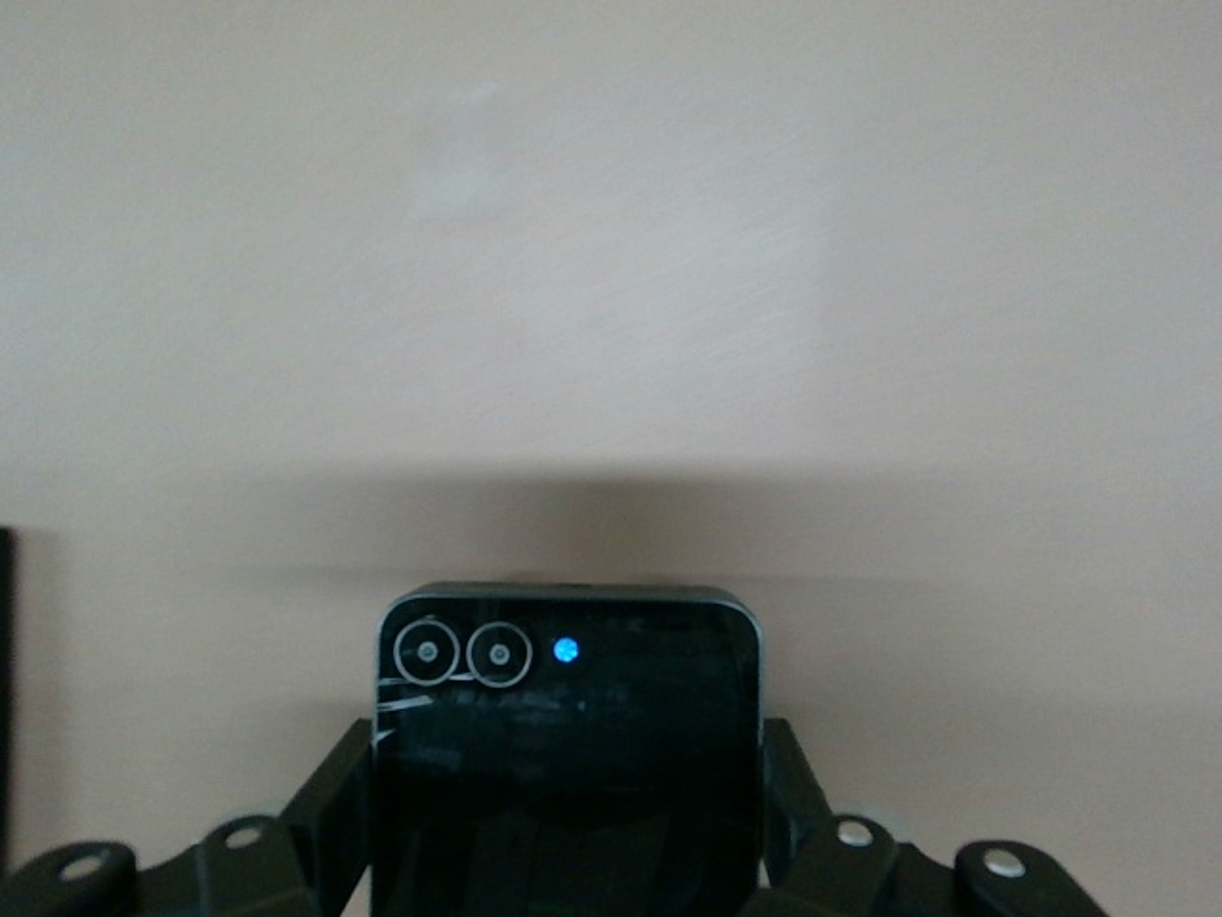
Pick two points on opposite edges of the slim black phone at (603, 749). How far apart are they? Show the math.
Actual size ≈ 6.9 cm
Edge pixels: (375, 749), (758, 749)
Size in the image = 758 - 375 = 383 px
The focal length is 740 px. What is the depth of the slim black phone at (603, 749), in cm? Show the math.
Distance = focal length · actual size / size in the image = 740 · 6.9 / 383 = 13.3 cm
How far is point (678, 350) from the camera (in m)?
0.183
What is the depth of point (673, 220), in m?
0.179
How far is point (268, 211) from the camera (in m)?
0.181
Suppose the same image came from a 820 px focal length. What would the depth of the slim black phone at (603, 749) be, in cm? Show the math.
Distance = focal length · actual size / size in the image = 820 · 6.9 / 383 = 14.8 cm
